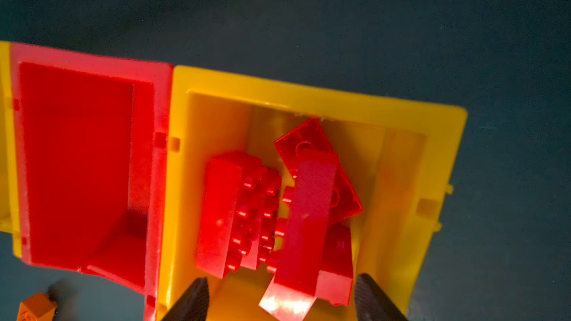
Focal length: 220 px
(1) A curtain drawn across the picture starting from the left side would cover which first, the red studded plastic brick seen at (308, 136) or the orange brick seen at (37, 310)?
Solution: The orange brick.
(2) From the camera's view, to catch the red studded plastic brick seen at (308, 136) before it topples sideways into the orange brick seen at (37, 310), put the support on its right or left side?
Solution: Left.
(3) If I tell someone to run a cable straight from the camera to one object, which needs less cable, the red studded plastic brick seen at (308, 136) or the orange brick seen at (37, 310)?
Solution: The red studded plastic brick.
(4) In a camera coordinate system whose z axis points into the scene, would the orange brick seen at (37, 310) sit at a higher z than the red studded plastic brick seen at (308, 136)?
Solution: Yes.
